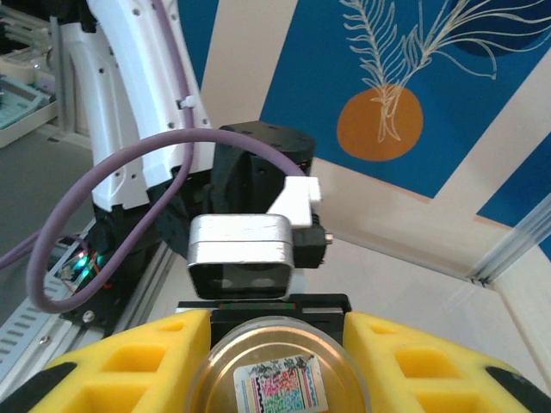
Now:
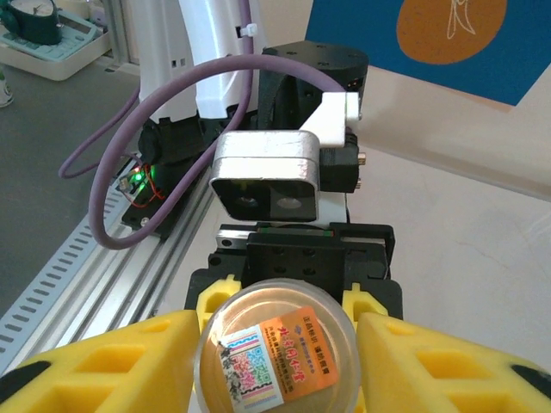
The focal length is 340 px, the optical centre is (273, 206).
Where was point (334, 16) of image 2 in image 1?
[283, 114]
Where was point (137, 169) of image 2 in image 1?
[81, 255]
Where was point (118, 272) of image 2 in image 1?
hidden
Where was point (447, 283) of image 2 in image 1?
hidden
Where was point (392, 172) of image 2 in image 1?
[333, 254]
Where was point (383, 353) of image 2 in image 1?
on the gripper
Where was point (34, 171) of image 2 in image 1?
out of view
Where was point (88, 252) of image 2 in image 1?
[16, 355]
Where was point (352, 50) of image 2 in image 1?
moved
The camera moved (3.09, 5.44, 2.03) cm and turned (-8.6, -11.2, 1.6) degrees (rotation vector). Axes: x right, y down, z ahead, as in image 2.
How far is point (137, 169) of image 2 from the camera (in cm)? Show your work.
Same point in image 1: (81, 255)
Lens distortion: small
Corrected for the turn = (81, 255) rotated by (8.6, 11.2, -1.6) degrees = (163, 206)
Shift in y = 206 - 169 = 37 px
Pixels from centre = 206 - 206 = 0 px
Depth = (focal length * move down - pixels from centre * move ahead) / shift = (340 * 5.44 - 0 * 2.03) / 37 = (1849.6 - 0) / 37 = 1849.6 / 37 = 50.0 cm
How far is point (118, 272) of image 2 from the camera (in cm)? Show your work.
Same point in image 1: hidden, so can't triangulate
Estimated depth: about 42.1 cm
